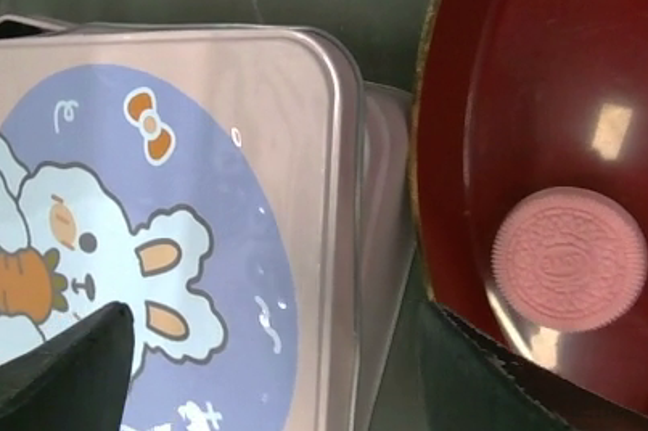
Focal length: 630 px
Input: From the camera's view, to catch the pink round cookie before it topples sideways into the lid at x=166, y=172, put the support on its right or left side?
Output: left
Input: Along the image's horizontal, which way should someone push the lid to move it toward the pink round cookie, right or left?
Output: right
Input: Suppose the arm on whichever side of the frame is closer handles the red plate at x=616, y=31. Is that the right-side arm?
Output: yes
